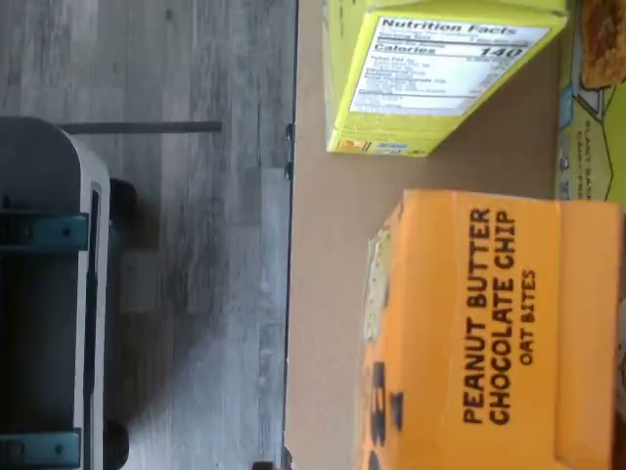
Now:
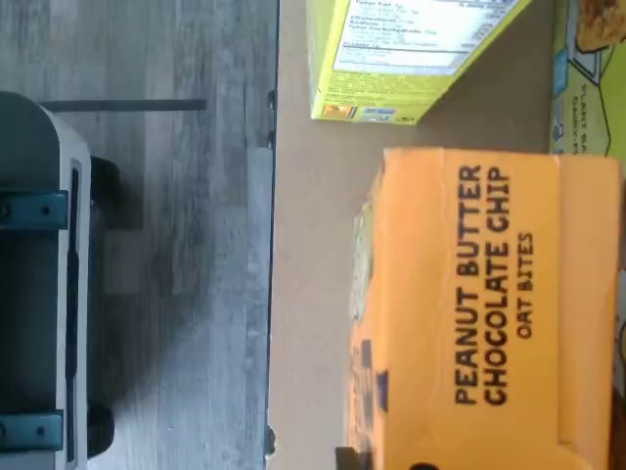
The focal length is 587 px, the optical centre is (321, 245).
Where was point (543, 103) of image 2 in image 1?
[549, 136]
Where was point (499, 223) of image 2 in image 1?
[505, 261]
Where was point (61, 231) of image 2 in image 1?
[80, 252]
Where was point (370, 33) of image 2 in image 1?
[384, 82]
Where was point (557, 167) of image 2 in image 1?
[558, 214]
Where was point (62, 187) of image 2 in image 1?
[82, 209]
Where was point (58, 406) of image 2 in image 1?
[75, 425]
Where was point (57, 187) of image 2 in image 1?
[78, 209]
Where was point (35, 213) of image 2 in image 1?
[56, 235]
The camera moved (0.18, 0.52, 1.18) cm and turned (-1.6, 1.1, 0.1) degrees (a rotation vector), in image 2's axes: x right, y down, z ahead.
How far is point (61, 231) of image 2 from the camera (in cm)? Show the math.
In image 1: (80, 252)
Lens distortion: small
Corrected for the turn = (80, 252) rotated by (1.6, -1.1, -0.1) degrees = (67, 236)
Parallax in x = 67 - 61 = 6 px, too small to triangulate
Depth ~ 66.1 cm
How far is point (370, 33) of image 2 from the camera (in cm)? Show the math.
In image 1: (384, 82)
Lens distortion: small
Corrected for the turn = (384, 82) rotated by (1.6, -1.1, -0.1) degrees = (373, 64)
Parallax in y = 64 - 33 = 31 px
Pixels from centre = 64 - 245 = -181 px
Depth = (focal length * move down - pixels from centre * move ahead) / parallax = (587 * 0.52 - (-181) * 1.18) / 31 = (305.24 - (-213.58)) / 31 = 518.82 / 31 = 16.7 cm
